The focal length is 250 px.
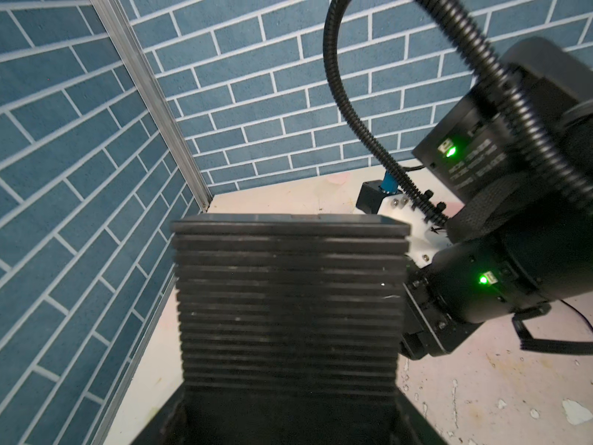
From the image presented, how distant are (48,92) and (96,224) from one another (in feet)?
0.57

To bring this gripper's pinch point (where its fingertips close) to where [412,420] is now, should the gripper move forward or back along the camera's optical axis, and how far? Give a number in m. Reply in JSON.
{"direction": "back", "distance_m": 0.023}

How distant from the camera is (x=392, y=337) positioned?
0.07 m

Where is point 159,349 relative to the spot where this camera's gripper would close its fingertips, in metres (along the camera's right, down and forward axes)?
(-0.196, 0.116, 0.254)

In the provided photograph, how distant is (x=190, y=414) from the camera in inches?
2.72

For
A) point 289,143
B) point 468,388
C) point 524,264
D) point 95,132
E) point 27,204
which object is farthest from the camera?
point 289,143

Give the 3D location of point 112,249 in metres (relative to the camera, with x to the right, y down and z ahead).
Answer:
(-0.302, 0.042, 0.391)

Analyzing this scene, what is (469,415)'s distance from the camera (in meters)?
0.23

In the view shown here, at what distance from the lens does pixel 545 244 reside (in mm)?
142

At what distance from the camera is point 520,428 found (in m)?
0.22

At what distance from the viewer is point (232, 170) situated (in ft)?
2.14

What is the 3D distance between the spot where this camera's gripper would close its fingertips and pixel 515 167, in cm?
15.3

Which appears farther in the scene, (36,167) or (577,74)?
(36,167)

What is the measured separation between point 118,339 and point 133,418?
136 mm

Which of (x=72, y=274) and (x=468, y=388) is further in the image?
(x=72, y=274)

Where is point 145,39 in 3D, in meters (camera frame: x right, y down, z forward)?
(-0.291, -0.326, 0.491)

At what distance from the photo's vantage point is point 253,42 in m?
0.49

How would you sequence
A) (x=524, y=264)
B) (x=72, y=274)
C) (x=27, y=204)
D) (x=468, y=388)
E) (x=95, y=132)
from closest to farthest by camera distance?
(x=524, y=264) → (x=468, y=388) → (x=27, y=204) → (x=72, y=274) → (x=95, y=132)

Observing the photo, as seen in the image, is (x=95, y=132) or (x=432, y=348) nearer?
(x=432, y=348)

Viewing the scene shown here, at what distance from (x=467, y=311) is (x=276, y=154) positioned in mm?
522

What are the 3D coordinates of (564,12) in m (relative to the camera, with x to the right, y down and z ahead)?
(0.429, -0.313, 0.457)

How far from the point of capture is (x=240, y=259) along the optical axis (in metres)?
0.07

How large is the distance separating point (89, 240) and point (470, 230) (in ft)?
1.51

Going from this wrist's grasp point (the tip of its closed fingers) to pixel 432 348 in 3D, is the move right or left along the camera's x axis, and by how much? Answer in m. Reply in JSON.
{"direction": "right", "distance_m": 0.103}

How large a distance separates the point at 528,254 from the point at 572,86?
79mm

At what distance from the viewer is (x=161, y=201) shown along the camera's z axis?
52.5 centimetres

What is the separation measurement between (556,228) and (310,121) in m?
0.49
